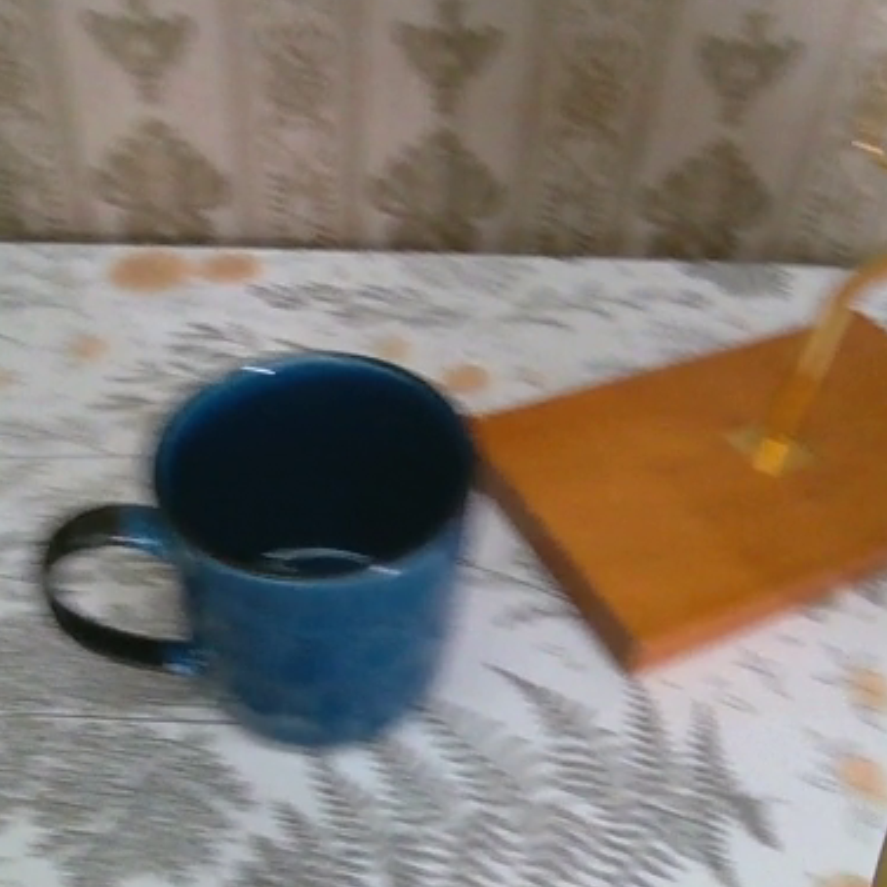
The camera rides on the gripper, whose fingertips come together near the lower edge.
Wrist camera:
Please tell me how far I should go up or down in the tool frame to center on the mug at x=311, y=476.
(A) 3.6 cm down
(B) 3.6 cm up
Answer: A
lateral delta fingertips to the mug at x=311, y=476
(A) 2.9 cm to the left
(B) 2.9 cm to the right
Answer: A
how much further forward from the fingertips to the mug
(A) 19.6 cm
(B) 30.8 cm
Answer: A
